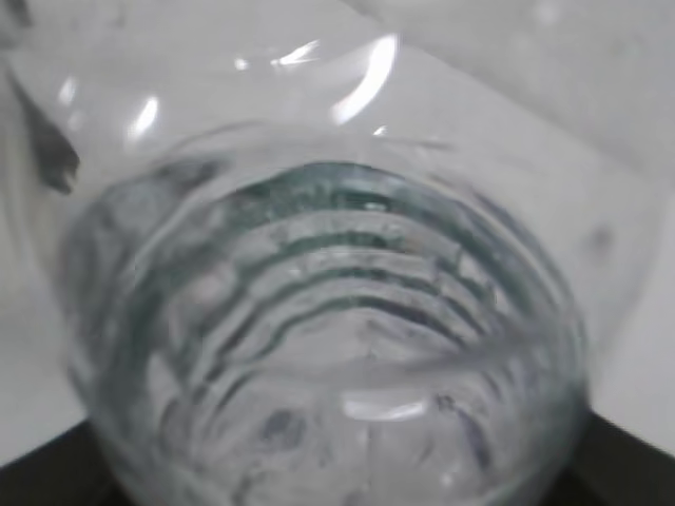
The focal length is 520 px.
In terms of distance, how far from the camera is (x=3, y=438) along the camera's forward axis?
22.1cm

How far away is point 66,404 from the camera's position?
0.234m

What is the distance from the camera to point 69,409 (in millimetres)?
233

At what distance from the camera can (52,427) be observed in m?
0.227

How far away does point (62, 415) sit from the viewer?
9.12 inches
